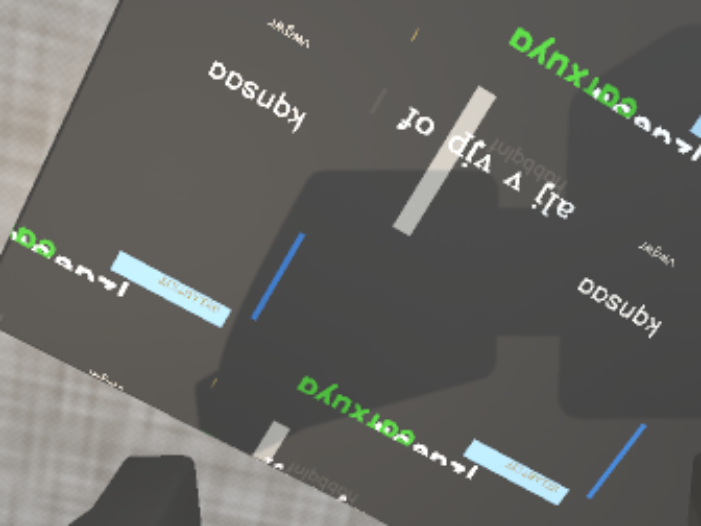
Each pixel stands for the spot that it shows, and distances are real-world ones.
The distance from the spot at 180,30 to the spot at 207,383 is 5 centimetres.
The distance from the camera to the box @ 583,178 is 11 centimetres.
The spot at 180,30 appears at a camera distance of 11 centimetres.
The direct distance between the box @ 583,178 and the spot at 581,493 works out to 5 centimetres.
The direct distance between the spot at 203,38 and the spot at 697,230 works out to 7 centimetres.
